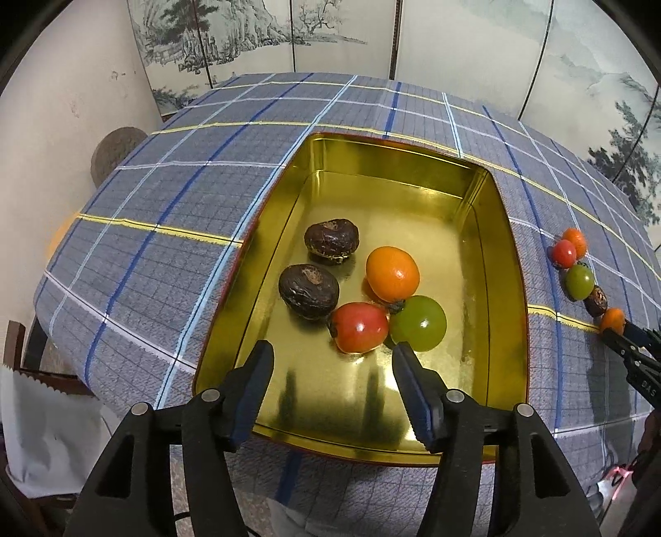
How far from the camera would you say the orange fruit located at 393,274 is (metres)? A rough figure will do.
0.16
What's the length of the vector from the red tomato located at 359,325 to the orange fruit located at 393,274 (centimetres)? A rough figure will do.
4
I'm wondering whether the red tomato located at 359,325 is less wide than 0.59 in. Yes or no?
no
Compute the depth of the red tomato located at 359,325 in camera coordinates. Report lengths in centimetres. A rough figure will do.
14
